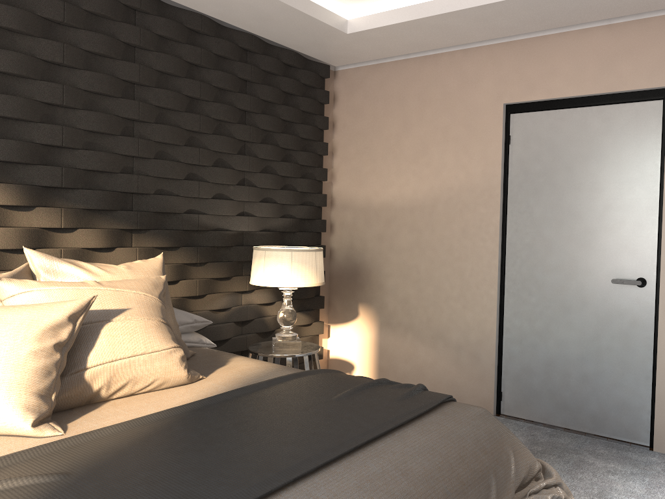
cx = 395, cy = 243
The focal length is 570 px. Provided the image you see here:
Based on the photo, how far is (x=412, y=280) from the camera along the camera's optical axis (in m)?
4.21

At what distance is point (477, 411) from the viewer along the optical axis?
215cm

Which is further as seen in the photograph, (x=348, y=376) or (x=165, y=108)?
(x=165, y=108)

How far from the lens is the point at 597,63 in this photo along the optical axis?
3460 millimetres

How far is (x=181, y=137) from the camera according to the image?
3350 mm

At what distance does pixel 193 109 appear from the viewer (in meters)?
3.45

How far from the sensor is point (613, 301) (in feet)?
11.4

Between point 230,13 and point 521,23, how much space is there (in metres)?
1.75

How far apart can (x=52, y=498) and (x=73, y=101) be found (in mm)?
2177

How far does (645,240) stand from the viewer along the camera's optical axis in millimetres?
3363

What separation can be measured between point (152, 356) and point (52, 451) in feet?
1.89

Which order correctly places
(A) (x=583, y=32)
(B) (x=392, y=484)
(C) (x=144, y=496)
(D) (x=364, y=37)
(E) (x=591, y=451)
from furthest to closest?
(D) (x=364, y=37), (A) (x=583, y=32), (E) (x=591, y=451), (B) (x=392, y=484), (C) (x=144, y=496)

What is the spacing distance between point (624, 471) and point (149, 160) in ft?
10.1

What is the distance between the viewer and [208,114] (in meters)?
3.52

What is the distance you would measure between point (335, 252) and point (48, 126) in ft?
7.59

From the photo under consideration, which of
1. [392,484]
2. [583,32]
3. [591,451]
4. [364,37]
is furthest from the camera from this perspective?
[364,37]

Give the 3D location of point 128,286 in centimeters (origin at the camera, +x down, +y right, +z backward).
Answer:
(16, -103, -219)

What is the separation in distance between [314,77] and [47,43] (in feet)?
6.26

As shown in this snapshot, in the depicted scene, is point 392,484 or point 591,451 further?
point 591,451

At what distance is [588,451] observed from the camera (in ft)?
10.7

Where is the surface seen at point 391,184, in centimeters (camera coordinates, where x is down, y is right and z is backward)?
(-44, -3, -431)

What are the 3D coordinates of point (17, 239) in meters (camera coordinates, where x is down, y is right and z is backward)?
(-0.02, -1.73, -2.62)

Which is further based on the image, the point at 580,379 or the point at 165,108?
the point at 580,379
